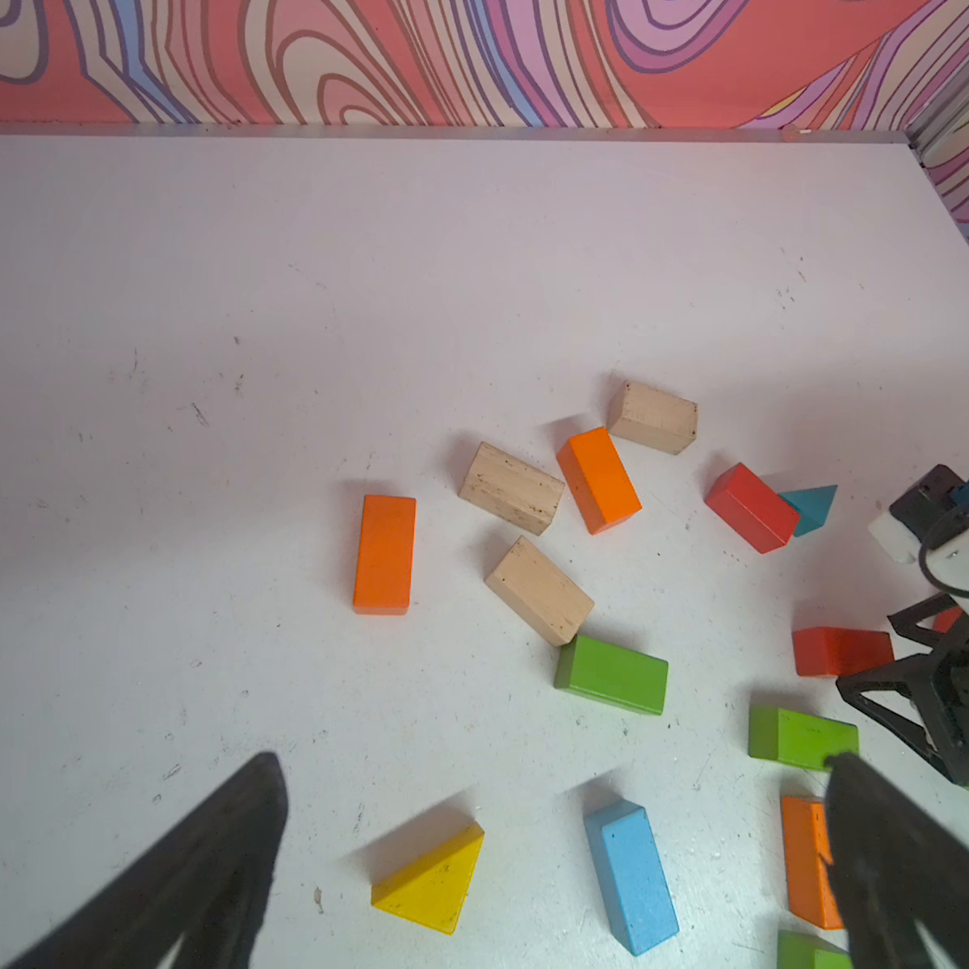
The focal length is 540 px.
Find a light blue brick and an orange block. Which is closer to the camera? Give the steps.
Light blue brick: at (638, 903), depth ≈ 28.1 cm
Orange block: at (589, 459), depth ≈ 36.4 cm
Comparison: 28.1 < 36.4
Closer: light blue brick
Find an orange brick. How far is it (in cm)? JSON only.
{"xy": [805, 839], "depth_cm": 32.6}
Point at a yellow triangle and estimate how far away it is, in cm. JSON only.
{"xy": [423, 893], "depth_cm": 25.7}
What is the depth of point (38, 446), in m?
0.298
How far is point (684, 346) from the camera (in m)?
0.454
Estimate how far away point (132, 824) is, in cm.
25.6
